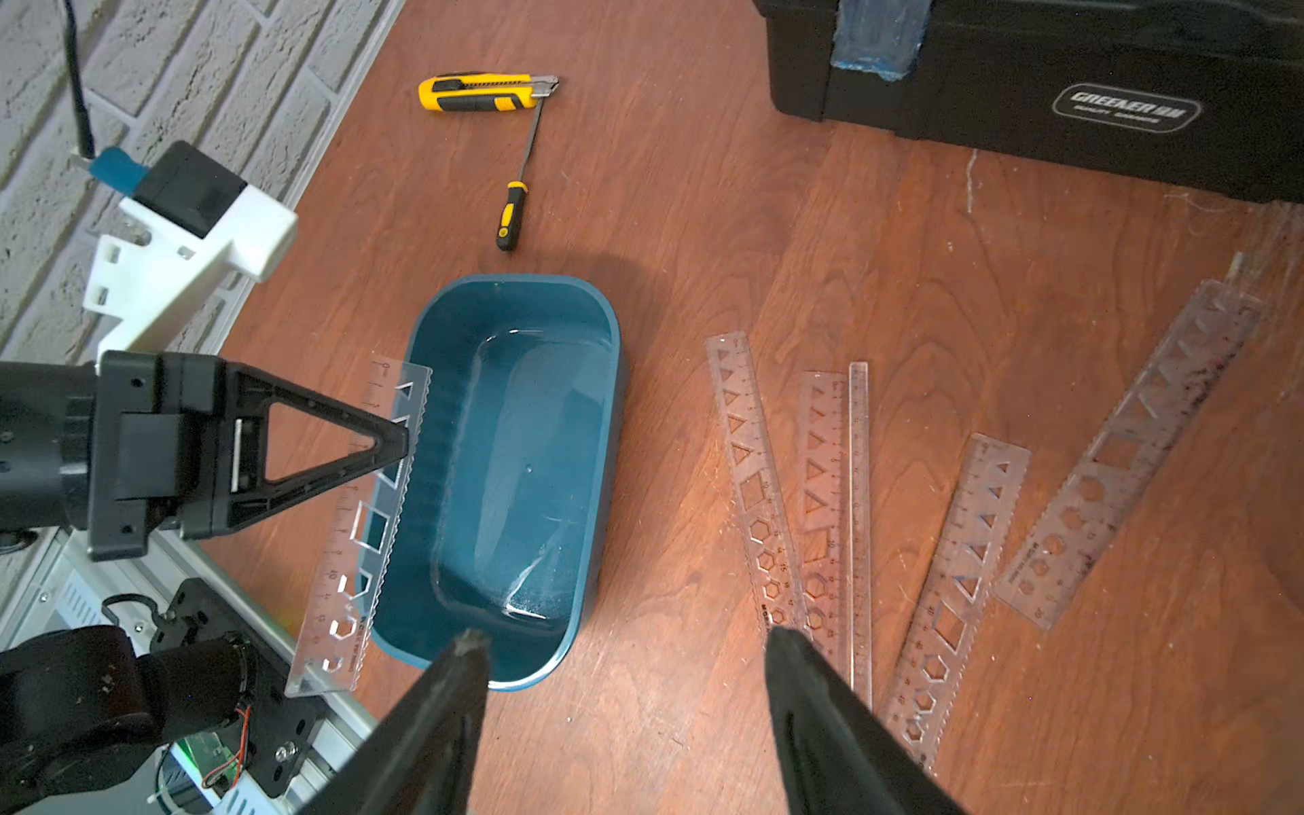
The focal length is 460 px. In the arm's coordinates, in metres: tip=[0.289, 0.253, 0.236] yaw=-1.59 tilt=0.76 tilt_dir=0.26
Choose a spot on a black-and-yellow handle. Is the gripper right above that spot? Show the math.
Black-and-yellow handle: at (510, 211)
Spot straight below the gripper: (722, 576)
Error right in the picture: about -0.170 m
Error up in the picture: about 0.278 m
Picture right, in the arm's axes = (cos(yaw), sin(yaw)) = (cos(-1.59), sin(-1.59)) = (-0.019, -1.000)
Picture up, in the arm's axes = (-sin(yaw), cos(yaw)) = (1.000, -0.019)
Move = error right * picture right + error up * picture up = -0.170 * (-0.019, -1.000) + 0.278 * (1.000, -0.019) = (0.281, 0.165) m
Target = tip + move = (0.289, 0.253) + (0.281, 0.165) = (0.570, 0.418) m
Distance to move = sqrt(0.281^2 + 0.165^2) = 0.326 m
Lined up (within 0.02 m)? 0.326 >= 0.02, so no
